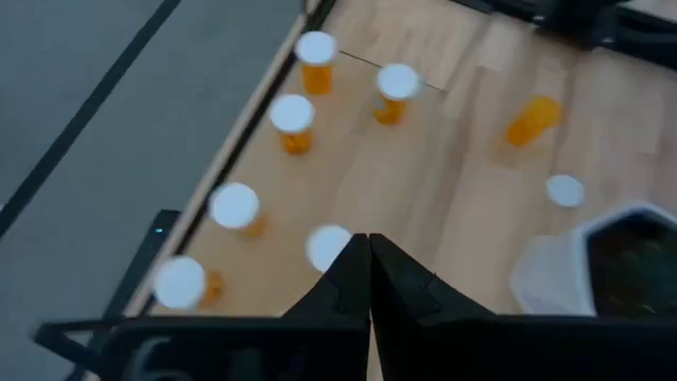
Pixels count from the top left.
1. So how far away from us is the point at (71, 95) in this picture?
It's roughly 1470mm from the lens.
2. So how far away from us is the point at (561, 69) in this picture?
It's roughly 527mm from the lens.
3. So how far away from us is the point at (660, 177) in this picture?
It's roughly 474mm from the lens.
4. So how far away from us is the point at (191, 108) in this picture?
It's roughly 1463mm from the lens.
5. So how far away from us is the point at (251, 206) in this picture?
It's roughly 326mm from the lens.
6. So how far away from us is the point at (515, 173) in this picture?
It's roughly 468mm from the lens.
